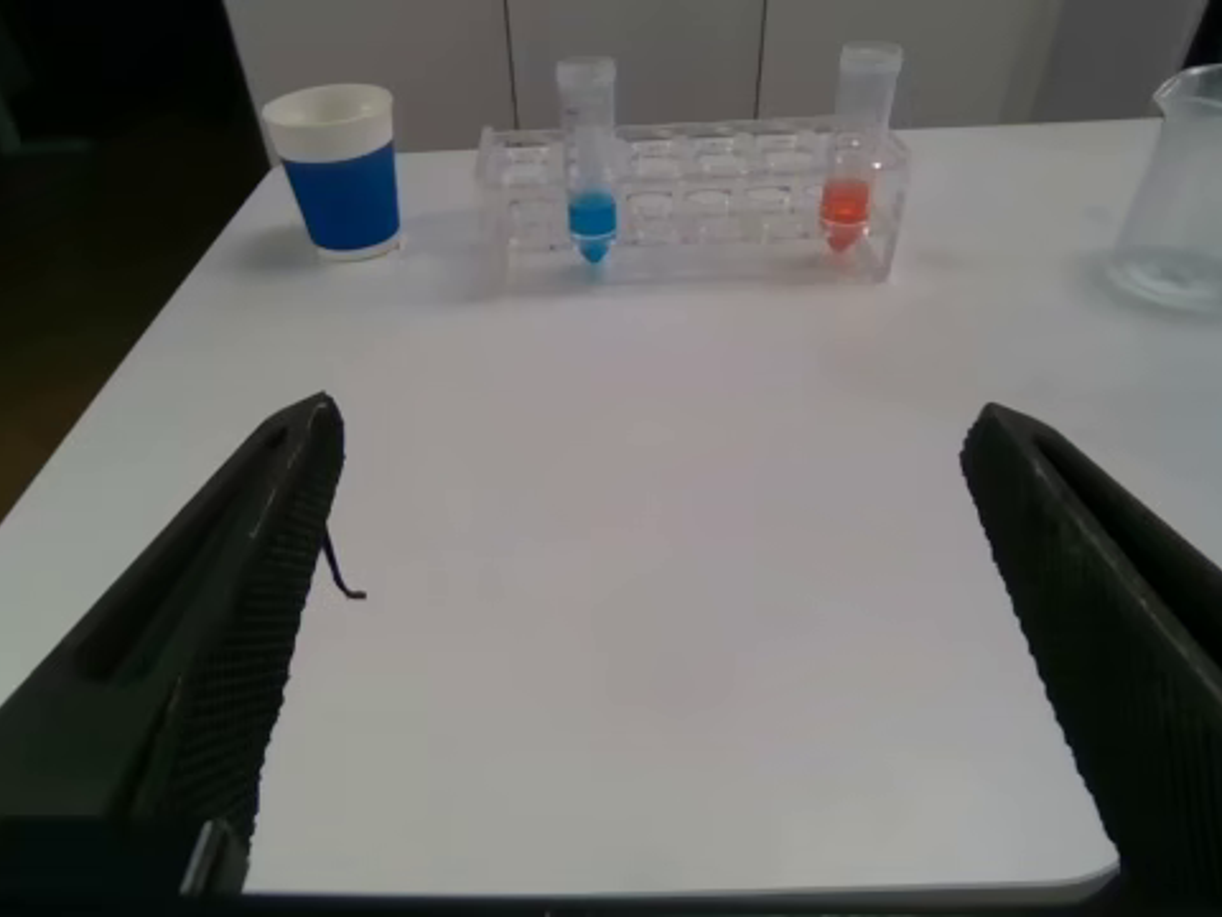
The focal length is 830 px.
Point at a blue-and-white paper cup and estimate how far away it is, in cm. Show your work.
Location: (327, 123)
Opposite edges: (325, 88), (337, 258)
Size in pixels = √((337 - 325)² + (258 - 88)²) = 170 px
Real size ≈ 10.5 cm
Distance from the camera = focal length · real size / size in pixels = 830 · 10.5 / 170 = 51.3 cm
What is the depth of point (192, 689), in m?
0.073
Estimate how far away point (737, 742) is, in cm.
26.8
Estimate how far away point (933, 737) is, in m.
0.266
